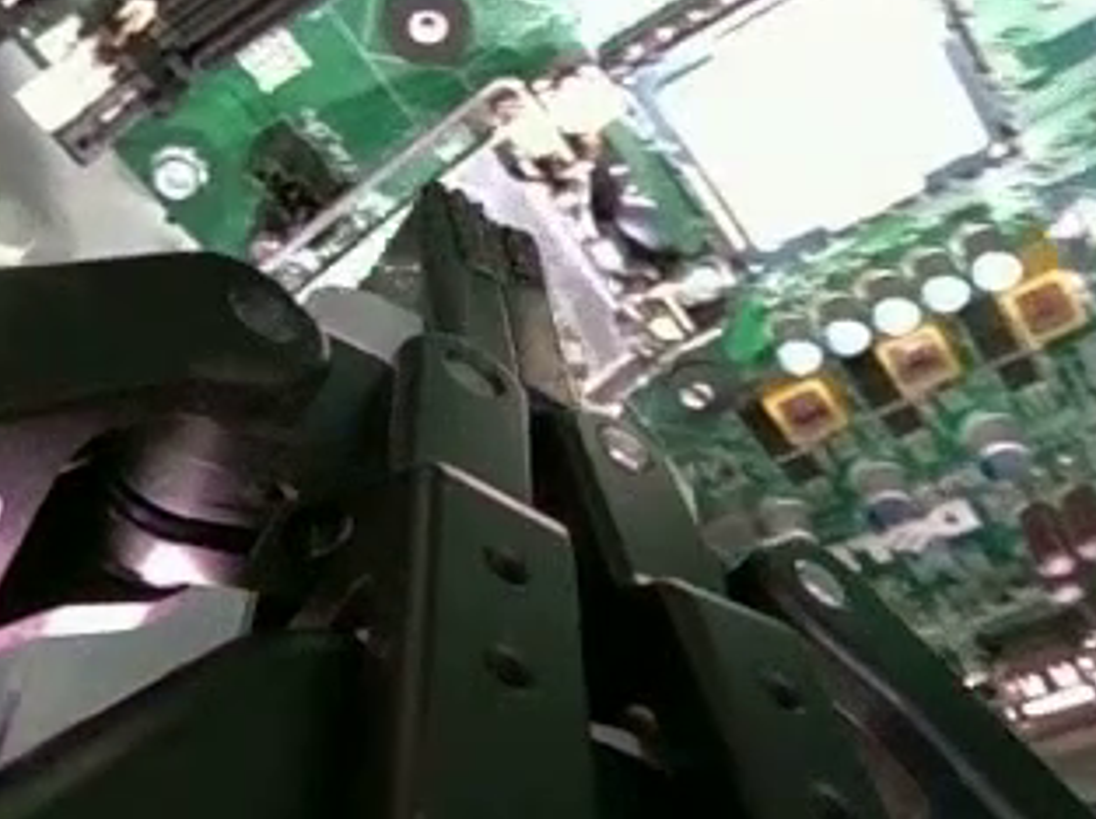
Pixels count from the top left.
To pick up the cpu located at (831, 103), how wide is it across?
0.033 m.
